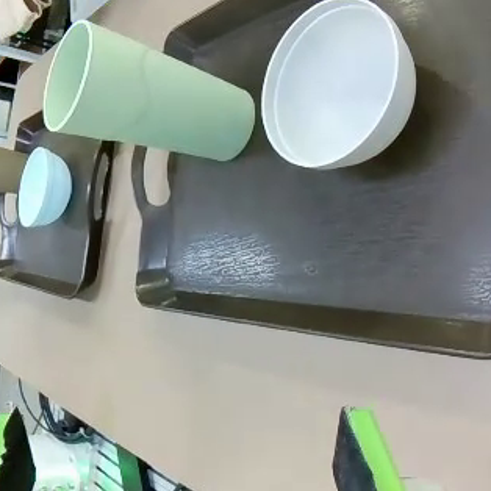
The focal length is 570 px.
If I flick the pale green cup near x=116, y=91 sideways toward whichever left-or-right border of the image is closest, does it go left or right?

left

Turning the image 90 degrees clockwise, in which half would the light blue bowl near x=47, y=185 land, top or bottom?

top

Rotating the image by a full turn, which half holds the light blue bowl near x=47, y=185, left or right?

left

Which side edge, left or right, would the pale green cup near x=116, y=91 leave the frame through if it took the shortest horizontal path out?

left

